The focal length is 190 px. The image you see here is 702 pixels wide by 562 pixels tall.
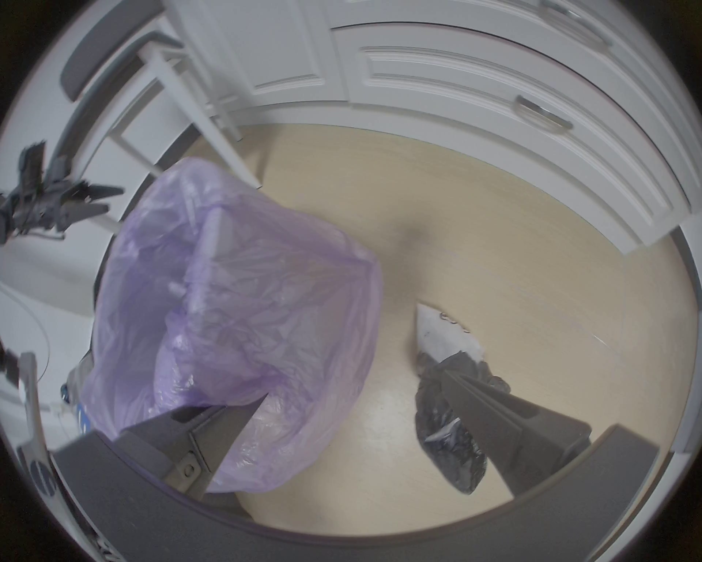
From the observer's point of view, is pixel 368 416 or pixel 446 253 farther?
pixel 446 253

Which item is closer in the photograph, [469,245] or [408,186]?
[469,245]

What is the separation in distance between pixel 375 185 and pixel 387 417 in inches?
16.24

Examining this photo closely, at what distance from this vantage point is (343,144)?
41.8 centimetres

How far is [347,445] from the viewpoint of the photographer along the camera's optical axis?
235mm

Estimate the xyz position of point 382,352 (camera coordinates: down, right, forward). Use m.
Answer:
(0.106, 0.048, 0.272)

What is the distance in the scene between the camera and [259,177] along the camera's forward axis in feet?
1.47

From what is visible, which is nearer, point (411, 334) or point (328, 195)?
point (411, 334)

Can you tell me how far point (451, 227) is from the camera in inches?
11.99

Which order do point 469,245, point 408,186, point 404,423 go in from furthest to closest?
point 408,186 → point 469,245 → point 404,423

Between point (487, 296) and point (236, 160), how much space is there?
22.09 inches

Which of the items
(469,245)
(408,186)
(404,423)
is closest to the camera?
(404,423)

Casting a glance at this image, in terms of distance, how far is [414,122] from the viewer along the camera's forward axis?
33.3cm

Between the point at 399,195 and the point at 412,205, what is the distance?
3.5cm

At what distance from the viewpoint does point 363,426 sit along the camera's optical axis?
0.790ft

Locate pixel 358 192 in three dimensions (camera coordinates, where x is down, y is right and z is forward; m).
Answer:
(-0.180, 0.016, 0.363)

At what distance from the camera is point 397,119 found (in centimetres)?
34.9

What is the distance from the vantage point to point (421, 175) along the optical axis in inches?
13.66

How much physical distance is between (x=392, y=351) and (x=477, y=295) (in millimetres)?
161

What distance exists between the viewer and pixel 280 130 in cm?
50.9

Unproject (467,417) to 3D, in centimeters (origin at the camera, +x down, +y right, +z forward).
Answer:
(5.9, 5.1, 6.3)

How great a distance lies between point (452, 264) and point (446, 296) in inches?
2.17

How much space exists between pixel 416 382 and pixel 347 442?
0.14 m
